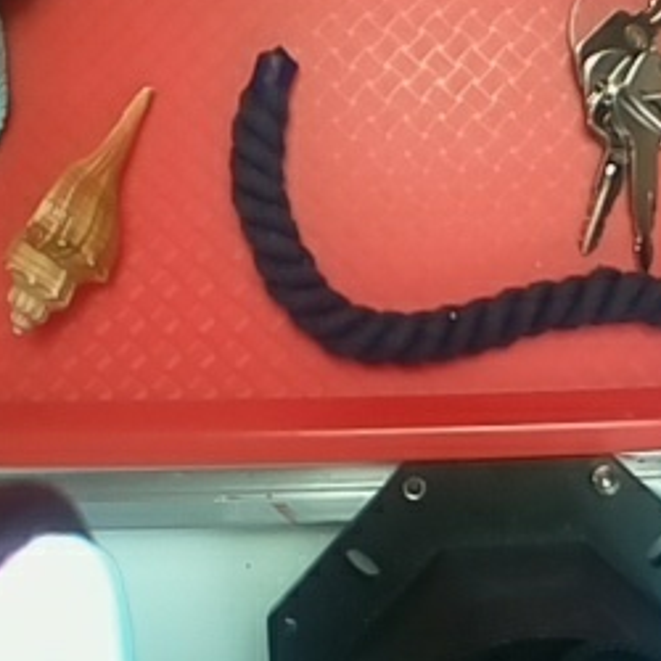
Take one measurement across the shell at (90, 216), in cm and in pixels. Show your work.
Physical size ≈ 2.4 cm
Endpoints: (50, 189), (118, 235)
Apparent size = √((118 - 50)² + (235 - 189)²) = 82 px
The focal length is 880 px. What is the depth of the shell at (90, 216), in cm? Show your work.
Distance from the camera = focal length × physical size / apparent size = 880 × 2.4 / 82 = 25.8 cm
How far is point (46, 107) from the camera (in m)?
0.287
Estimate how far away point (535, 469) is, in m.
0.271
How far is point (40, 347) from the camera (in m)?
0.282
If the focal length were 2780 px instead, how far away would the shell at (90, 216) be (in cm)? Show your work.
Distance from the camera = focal length × physical size / apparent size = 2780 × 2.4 / 82 = 81.4 cm
